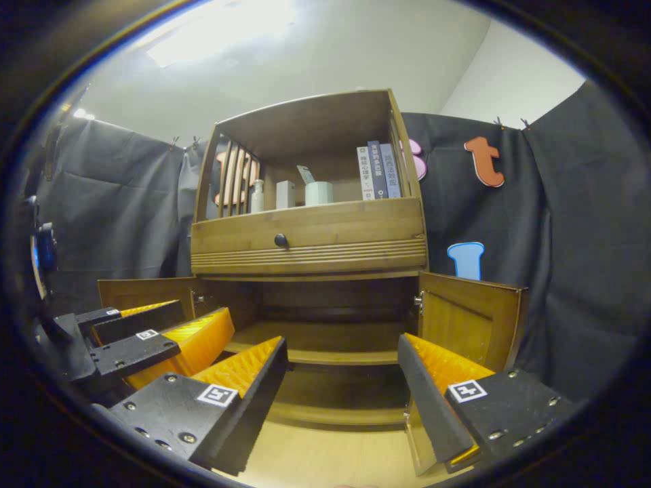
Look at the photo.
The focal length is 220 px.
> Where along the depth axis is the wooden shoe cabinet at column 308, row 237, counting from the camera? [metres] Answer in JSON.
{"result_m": 0.41}
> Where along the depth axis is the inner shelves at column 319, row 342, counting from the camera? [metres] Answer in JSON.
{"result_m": 0.51}
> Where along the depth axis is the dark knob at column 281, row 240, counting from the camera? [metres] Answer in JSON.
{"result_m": 0.41}
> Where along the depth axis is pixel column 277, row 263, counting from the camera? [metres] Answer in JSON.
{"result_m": 0.41}
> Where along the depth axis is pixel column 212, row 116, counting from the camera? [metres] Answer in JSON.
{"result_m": 1.62}
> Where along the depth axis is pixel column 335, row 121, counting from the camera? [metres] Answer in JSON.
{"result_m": 0.65}
